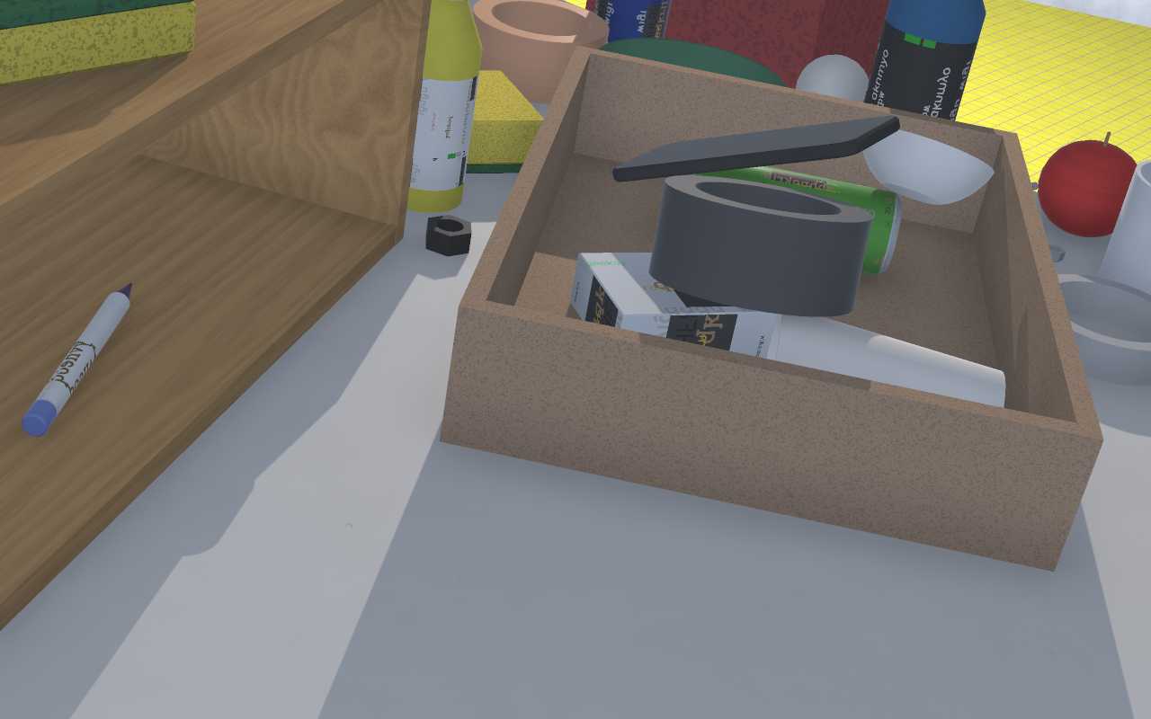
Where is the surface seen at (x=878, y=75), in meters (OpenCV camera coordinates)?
(0.215, -0.202, 1.165)

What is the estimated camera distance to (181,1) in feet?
2.213

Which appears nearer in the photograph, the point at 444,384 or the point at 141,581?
the point at 141,581

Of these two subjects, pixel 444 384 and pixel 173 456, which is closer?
pixel 173 456

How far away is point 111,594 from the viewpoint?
657mm

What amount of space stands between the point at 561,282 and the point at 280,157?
0.182m

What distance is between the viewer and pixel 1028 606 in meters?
0.751

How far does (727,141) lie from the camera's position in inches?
38.82

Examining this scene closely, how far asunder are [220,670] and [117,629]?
0.151 ft

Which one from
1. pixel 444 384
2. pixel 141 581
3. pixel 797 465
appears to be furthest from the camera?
pixel 444 384

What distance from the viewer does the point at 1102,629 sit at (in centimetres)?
74.4

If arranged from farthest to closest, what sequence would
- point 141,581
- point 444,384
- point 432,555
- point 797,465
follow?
point 444,384, point 797,465, point 432,555, point 141,581

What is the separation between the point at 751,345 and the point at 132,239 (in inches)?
13.51

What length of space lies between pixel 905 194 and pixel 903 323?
0.087 meters

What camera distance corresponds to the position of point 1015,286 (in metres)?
0.945

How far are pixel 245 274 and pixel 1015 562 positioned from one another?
0.424 metres

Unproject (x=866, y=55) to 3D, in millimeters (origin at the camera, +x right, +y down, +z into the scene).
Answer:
(457, -478, 2571)

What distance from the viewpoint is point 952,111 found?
1166 mm

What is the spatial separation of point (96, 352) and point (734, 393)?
30.1 cm

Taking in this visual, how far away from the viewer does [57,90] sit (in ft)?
2.086

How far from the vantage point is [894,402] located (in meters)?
0.748

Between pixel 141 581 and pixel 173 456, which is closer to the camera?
pixel 141 581

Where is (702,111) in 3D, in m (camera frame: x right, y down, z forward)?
(0.086, -0.167, 1.103)
